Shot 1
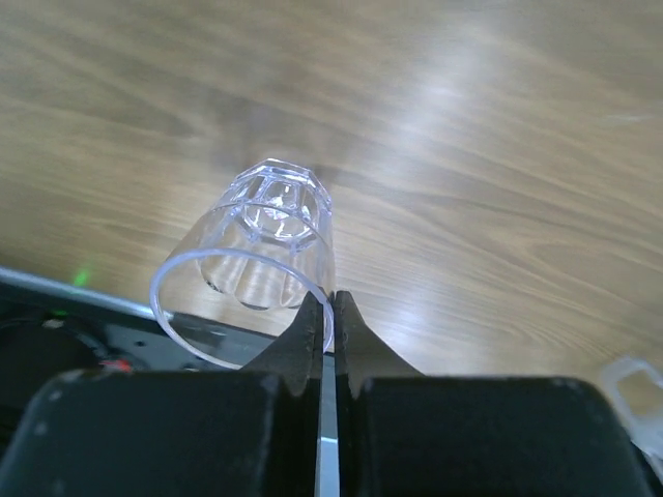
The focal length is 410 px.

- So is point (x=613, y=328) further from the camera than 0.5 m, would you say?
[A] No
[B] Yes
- A
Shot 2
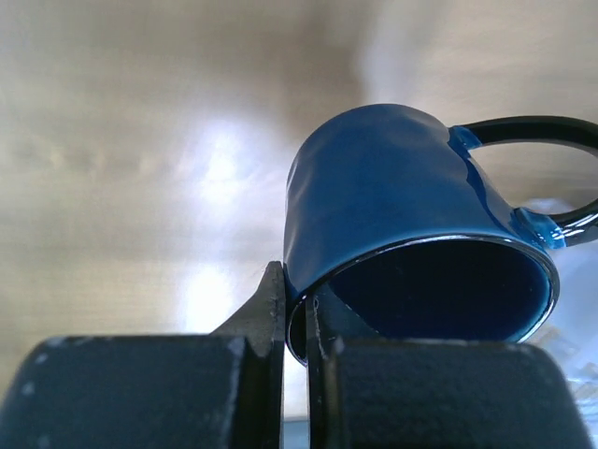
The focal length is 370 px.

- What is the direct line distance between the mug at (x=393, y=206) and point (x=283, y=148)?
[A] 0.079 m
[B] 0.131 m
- B
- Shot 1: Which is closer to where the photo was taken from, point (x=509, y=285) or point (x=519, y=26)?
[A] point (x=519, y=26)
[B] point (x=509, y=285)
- A
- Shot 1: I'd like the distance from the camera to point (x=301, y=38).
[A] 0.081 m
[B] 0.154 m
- B
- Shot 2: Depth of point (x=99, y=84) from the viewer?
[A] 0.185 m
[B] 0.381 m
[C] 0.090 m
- A
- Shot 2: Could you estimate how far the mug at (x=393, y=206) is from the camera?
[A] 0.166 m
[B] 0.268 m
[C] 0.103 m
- C
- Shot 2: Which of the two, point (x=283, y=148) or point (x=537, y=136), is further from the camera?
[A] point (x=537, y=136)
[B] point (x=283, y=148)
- B
